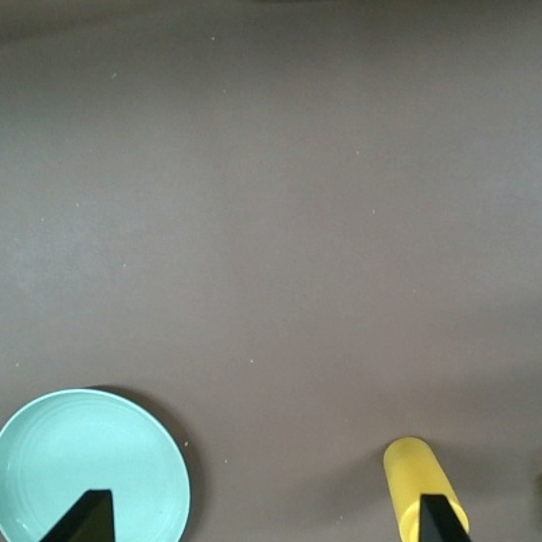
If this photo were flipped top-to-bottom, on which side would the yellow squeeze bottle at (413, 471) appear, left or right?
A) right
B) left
A) right

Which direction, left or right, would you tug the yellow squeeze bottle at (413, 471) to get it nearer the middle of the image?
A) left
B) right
A) left

